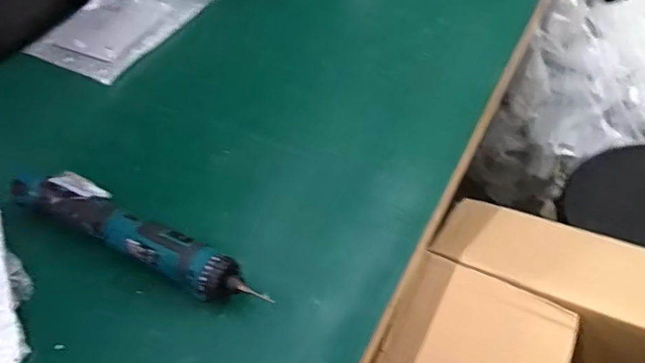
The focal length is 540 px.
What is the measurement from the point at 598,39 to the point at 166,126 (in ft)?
2.57

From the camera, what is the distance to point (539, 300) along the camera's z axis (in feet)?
1.85

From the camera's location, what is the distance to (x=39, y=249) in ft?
1.59

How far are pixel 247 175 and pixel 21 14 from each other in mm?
451

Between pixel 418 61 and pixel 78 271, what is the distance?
41.7cm

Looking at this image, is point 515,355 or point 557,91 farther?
point 557,91

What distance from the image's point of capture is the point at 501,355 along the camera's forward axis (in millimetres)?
534

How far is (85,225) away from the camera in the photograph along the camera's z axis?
1.567ft

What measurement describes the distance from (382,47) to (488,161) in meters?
0.59

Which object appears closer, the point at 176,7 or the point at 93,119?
the point at 93,119

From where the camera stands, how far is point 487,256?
0.60 meters

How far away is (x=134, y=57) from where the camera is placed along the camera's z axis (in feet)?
2.30

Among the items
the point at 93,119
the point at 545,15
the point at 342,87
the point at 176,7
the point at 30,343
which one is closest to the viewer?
the point at 30,343

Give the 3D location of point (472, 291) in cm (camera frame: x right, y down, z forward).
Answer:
(16.3, 12.0, 57.3)

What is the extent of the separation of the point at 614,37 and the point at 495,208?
1.733 ft

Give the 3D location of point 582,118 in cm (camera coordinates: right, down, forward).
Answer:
(48.1, -11.4, 100.5)

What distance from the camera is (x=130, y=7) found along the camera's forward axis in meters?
0.75

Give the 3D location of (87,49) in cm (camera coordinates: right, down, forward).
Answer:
(-30.1, -16.8, 70.5)

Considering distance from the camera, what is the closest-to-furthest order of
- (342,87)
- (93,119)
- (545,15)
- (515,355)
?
(515,355) → (342,87) → (93,119) → (545,15)

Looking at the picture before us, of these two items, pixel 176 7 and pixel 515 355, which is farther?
pixel 176 7

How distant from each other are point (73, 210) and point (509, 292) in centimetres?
44.6

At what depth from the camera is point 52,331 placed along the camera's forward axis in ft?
1.47

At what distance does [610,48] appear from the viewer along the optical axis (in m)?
1.02
